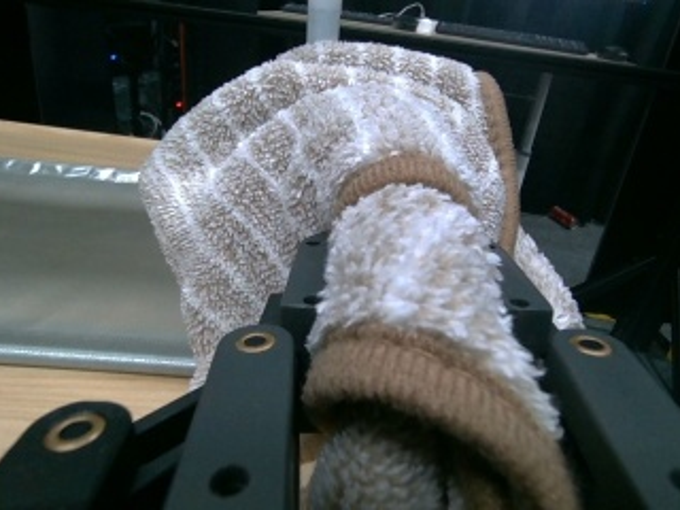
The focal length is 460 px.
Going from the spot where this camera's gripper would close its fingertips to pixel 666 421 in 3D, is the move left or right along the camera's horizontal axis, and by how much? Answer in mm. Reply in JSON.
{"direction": "right", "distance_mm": 28}

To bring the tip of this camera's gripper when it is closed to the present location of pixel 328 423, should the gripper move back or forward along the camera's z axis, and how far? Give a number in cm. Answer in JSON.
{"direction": "back", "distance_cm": 4.2}

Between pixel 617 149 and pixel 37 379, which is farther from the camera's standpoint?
pixel 617 149

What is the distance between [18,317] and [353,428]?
0.939 feet

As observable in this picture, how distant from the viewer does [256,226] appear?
139 mm

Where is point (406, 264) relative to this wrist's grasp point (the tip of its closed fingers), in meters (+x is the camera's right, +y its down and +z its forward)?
(-0.002, -0.005, -0.035)

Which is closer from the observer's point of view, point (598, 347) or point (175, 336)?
point (598, 347)

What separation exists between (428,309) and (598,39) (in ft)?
5.625

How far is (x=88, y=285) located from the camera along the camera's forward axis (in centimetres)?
31.1

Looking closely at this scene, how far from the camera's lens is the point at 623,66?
101.1 centimetres

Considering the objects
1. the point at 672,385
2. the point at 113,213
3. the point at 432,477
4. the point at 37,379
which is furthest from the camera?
the point at 672,385

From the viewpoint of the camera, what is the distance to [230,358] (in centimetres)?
7.2

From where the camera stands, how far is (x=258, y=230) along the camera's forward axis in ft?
0.455

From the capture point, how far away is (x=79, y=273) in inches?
12.72

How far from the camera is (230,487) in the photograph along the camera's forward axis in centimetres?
5.2

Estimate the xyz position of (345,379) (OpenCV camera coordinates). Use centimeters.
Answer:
(0.1, 1.8, 6.6)

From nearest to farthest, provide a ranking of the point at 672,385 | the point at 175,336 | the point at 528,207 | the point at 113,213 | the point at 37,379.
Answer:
the point at 37,379
the point at 175,336
the point at 113,213
the point at 672,385
the point at 528,207

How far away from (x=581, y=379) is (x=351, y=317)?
3.5 cm

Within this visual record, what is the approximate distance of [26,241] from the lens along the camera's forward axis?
1.158ft

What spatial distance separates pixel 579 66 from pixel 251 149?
1.140 m

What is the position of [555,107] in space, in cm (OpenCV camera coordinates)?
(86.9, -59.5, 181.9)

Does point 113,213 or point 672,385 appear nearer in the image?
point 113,213

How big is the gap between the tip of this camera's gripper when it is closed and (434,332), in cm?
4.6

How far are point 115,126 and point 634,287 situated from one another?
65.55 inches

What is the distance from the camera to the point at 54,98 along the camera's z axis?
1396 mm

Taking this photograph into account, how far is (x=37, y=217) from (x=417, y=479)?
1.374 feet

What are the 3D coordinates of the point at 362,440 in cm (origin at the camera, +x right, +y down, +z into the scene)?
(0.3, 2.6, 6.5)
